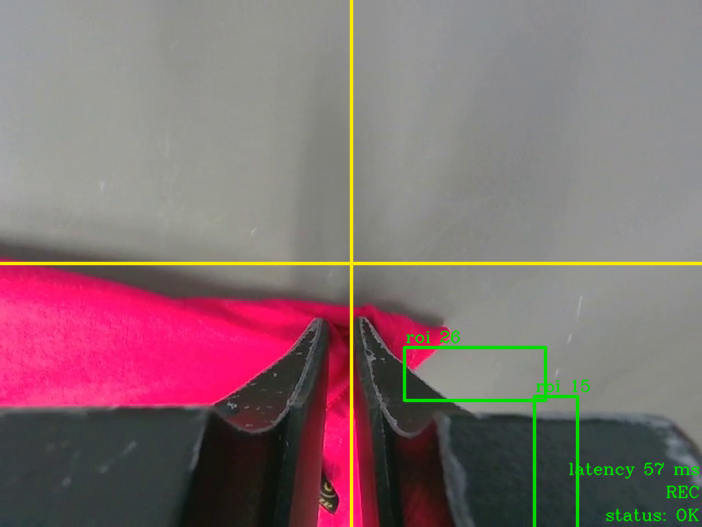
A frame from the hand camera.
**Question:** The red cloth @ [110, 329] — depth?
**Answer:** 14.7 cm

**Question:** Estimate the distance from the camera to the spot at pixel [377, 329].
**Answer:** 14.9 cm

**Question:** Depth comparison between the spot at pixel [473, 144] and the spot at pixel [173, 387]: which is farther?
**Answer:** The spot at pixel [173, 387]

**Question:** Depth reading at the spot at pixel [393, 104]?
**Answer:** 13.0 cm

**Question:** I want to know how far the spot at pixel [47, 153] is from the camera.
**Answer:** 13.4 cm

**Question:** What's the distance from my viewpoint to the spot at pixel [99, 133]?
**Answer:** 13.2 cm

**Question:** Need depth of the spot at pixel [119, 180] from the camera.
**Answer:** 13.7 cm

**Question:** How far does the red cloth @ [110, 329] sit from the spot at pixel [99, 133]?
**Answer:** 6.5 cm

